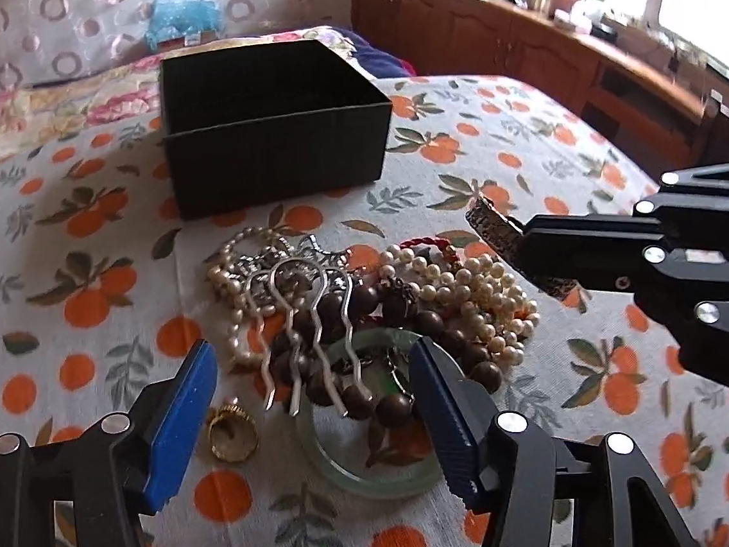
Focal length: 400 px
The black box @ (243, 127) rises 0.057 m from the bed.
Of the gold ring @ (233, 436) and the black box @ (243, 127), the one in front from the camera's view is the gold ring.
